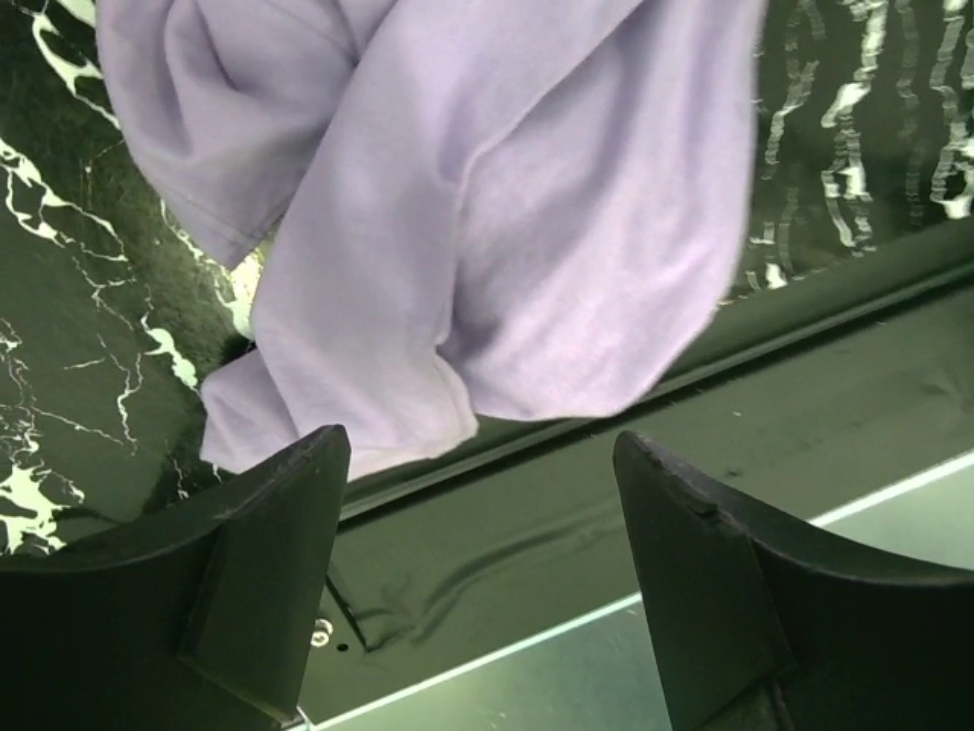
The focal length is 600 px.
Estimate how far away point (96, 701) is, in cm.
6.3
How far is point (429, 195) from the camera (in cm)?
19.1
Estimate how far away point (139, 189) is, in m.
0.220
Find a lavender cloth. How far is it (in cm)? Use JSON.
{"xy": [509, 181], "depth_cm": 20.0}
